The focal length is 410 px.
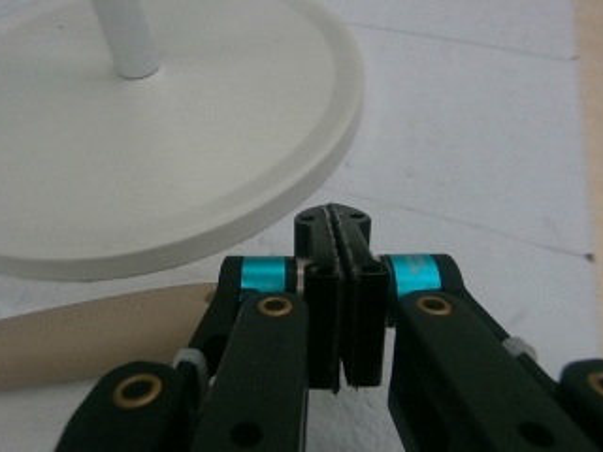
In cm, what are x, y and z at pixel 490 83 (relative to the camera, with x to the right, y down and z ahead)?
(8.9, -6.7, 19.6)

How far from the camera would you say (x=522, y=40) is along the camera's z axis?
0.719 feet

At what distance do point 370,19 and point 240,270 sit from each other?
20.4cm

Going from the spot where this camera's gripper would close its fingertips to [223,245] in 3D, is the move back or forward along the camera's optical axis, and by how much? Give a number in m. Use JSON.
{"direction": "forward", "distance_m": 0.025}

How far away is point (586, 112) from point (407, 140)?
0.084 m

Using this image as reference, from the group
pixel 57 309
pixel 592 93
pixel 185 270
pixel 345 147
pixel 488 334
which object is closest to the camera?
pixel 488 334

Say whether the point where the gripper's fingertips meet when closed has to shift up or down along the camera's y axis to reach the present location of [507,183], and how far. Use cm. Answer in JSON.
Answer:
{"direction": "up", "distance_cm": 2.2}

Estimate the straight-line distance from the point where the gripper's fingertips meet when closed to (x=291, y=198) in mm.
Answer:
37

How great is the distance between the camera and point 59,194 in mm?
138

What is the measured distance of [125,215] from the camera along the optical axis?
13.2cm

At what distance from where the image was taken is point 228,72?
0.595ft

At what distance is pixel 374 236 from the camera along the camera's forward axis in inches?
5.61

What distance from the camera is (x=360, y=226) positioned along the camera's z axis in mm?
92

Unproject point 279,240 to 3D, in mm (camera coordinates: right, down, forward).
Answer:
(-8, 5, 142)

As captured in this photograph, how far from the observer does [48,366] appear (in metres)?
0.105

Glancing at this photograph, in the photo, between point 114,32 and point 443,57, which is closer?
point 114,32

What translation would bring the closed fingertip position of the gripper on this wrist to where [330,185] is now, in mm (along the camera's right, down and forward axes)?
(6, -22, 44)

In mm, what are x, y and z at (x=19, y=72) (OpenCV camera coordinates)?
(-131, -71, 184)

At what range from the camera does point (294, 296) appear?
71 mm

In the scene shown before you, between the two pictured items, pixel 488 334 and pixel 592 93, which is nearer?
pixel 488 334

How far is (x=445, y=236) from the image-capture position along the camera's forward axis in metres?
0.143

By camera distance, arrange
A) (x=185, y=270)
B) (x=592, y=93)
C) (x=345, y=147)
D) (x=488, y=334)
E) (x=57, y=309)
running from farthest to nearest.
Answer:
(x=592, y=93)
(x=345, y=147)
(x=185, y=270)
(x=57, y=309)
(x=488, y=334)

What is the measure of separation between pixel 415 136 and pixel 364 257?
0.110m

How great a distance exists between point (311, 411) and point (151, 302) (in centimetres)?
5.2

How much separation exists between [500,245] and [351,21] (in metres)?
0.157
